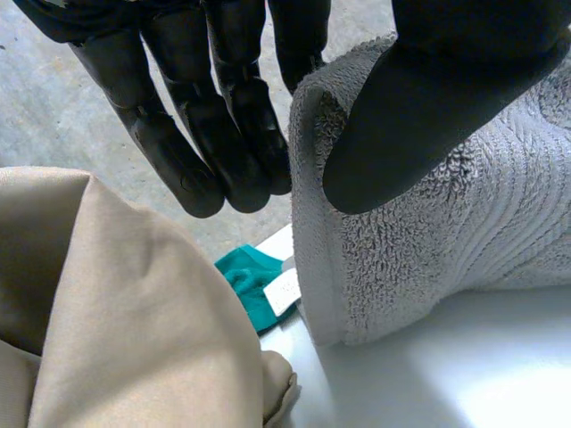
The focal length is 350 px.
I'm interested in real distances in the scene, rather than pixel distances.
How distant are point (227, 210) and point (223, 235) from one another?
0.149ft

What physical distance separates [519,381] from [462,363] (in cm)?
2.9

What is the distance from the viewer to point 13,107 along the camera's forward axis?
0.519m

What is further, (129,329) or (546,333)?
(546,333)

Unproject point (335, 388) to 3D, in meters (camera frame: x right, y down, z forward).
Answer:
(0.032, 0.111, 0.226)

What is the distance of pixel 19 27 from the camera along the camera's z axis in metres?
0.498

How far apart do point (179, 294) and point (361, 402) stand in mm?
130

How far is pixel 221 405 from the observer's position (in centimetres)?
14.1

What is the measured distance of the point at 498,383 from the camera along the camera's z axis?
171 millimetres

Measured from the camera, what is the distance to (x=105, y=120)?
0.544 meters

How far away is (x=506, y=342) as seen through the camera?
18.7cm

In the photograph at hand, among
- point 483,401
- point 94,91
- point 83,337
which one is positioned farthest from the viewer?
point 94,91

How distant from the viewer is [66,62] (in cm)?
51.8

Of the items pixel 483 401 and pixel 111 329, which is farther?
pixel 483 401

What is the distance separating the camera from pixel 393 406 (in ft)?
0.630

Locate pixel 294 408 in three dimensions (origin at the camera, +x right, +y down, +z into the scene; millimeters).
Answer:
(6, 127, 230)

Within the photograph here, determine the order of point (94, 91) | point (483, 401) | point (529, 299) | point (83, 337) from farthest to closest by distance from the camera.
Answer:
1. point (94, 91)
2. point (529, 299)
3. point (483, 401)
4. point (83, 337)

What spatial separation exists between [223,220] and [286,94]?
0.798ft

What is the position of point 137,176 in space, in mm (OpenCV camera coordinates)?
(-243, -67, 572)

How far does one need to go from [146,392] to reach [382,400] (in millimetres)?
133

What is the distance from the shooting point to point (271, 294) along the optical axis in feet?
1.115

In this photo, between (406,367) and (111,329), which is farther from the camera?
(406,367)

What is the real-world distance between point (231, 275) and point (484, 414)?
0.262 metres
